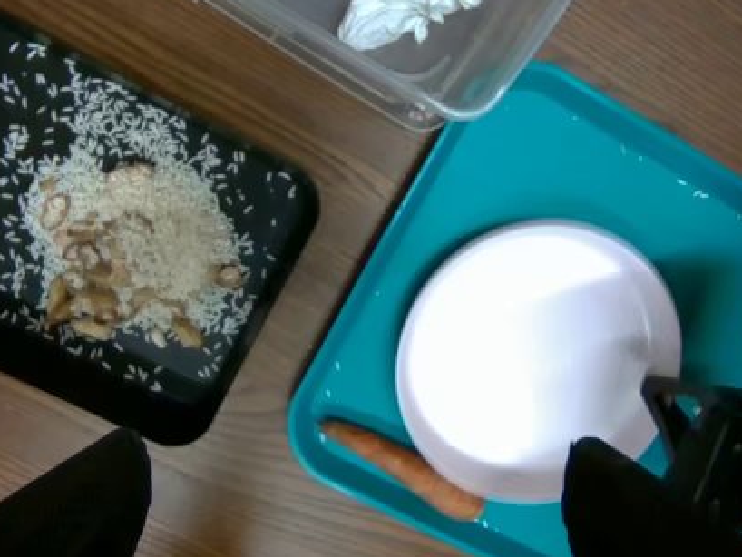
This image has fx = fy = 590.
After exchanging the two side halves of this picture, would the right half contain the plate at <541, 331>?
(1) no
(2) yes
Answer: 1
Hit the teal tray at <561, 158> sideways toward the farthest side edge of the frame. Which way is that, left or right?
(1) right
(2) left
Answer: 2
